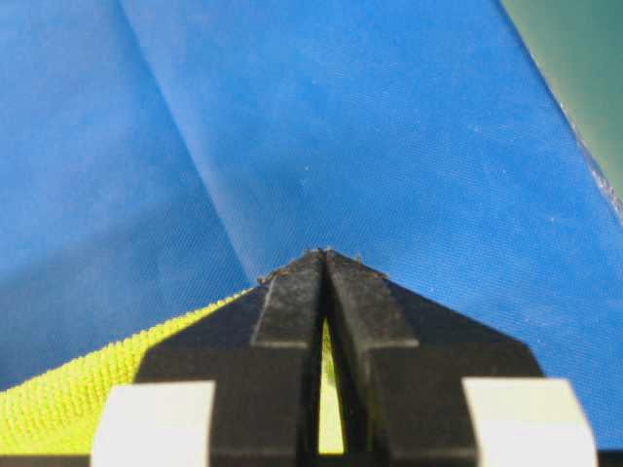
Point (506, 258) appears at a camera distance of 279 millimeters.
From the lens, point (559, 210) is about 286 millimeters away.
distance from point (405, 253) to point (524, 37) is roughly 129 millimeters
Checking point (111, 205) against point (231, 413), the one with less depth is point (231, 413).
